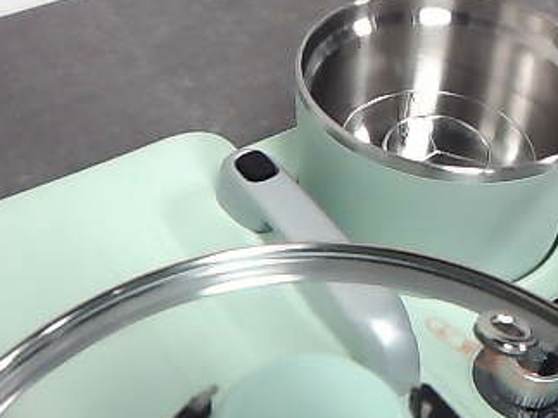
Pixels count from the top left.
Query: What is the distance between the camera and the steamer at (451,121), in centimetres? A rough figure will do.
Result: Looks like 46 centimetres.
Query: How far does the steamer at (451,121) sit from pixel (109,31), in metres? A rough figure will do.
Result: 0.34 metres
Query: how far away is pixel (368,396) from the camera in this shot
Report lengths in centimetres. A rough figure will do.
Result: The camera is 11 centimetres from pixel (368,396).
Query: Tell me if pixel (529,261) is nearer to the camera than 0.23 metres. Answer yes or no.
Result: No
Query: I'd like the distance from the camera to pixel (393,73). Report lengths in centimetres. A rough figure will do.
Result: Pixel (393,73) sits about 45 centimetres away.
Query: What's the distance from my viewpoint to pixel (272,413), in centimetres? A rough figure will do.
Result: Its depth is about 11 centimetres.
